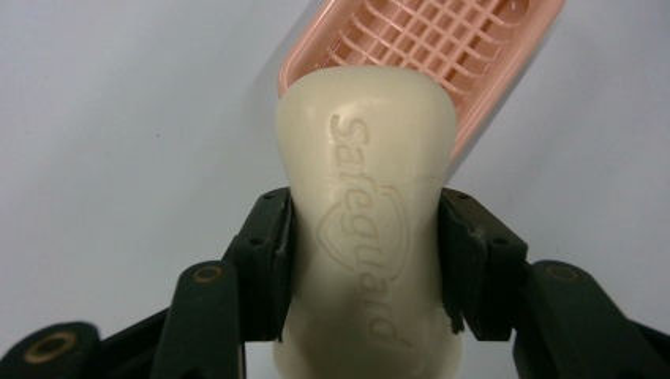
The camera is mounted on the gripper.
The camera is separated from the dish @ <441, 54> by 16.7cm.
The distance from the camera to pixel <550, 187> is 17.7cm.
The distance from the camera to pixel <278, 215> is 8.5cm.
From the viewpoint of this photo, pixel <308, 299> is 8.5cm away.
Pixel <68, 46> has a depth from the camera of 19.0cm.
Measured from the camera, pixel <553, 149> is 17.8cm away.
